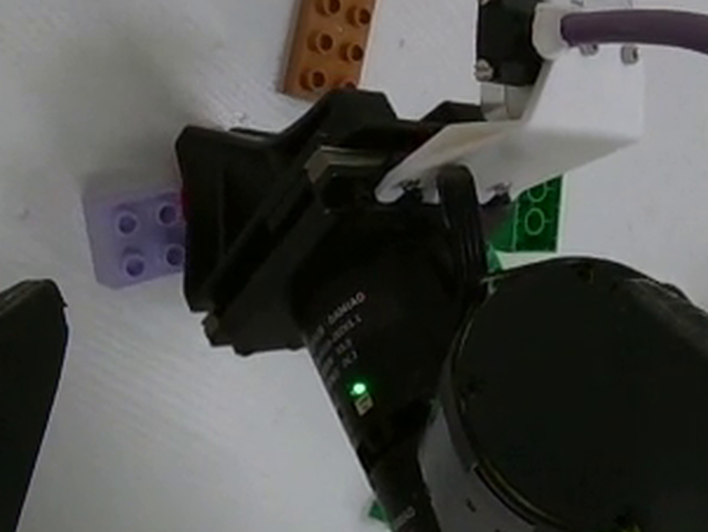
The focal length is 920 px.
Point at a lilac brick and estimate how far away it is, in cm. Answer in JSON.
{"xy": [137, 233], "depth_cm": 33.1}
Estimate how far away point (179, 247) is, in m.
0.34
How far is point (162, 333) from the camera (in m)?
0.36
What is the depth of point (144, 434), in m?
0.36
